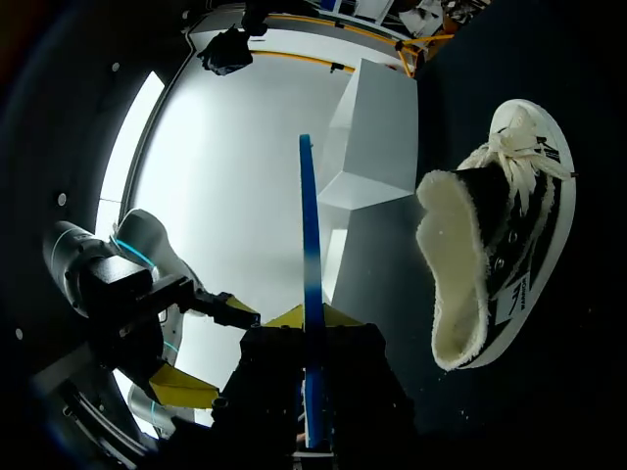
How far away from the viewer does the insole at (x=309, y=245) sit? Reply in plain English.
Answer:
The distance from the camera to the insole at (x=309, y=245) is 3.8 in.
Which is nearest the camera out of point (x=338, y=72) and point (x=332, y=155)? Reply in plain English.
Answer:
Of point (x=338, y=72) and point (x=332, y=155), the shallower in depth is point (x=332, y=155).
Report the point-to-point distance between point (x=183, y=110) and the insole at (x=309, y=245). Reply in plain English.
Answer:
The distance separating point (x=183, y=110) and the insole at (x=309, y=245) is roughly 85.8 in.
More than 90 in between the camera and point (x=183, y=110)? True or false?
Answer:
false
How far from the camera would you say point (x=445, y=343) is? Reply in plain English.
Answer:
Point (x=445, y=343) has a depth from the camera of 5.9 in.
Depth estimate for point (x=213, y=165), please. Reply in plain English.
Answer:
Measured from the camera, point (x=213, y=165) is 58.4 in away.
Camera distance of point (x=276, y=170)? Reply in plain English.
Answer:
Point (x=276, y=170) is at a depth of 60.5 in.
